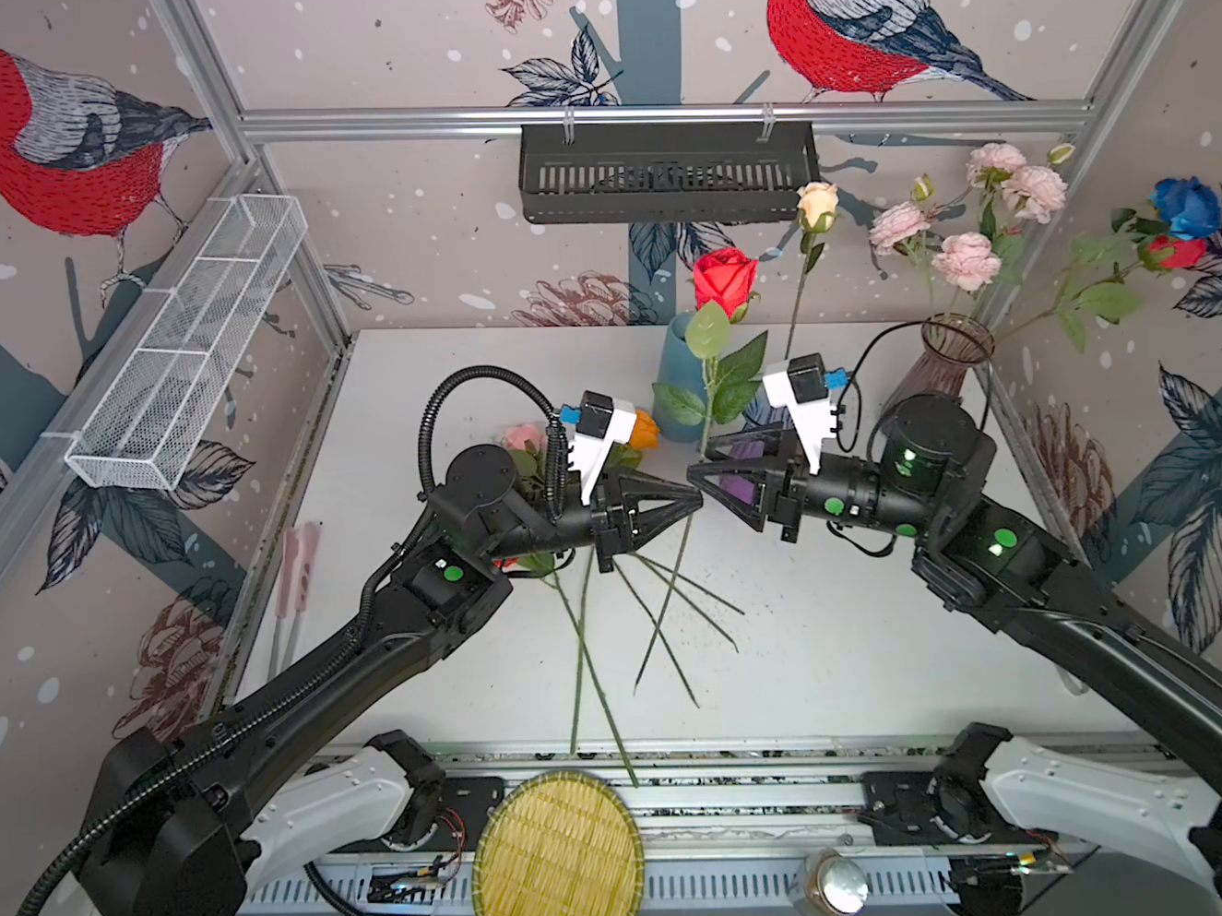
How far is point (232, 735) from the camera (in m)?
0.430
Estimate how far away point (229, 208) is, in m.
0.912
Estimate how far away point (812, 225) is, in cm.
79.8
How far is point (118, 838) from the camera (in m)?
0.422
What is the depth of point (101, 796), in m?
0.411
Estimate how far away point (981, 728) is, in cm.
68.4
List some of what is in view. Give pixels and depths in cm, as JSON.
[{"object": "blue artificial rose", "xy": [1188, 208], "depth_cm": 72.9}, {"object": "red artificial rose", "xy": [1094, 285], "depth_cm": 81.4}, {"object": "yellow woven bamboo tray", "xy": [559, 868], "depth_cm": 70.4}, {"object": "black hanging basket shelf", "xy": [638, 169], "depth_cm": 110.3}, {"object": "white wire mesh basket", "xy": [142, 443], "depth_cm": 70.4}]
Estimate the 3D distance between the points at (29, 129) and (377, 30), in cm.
41.4
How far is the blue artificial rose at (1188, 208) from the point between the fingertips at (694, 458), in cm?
61.9
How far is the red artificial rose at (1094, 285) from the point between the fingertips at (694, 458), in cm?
57.7
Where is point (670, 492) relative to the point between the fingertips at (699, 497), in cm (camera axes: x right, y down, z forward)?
-2.7, -0.7, -1.4
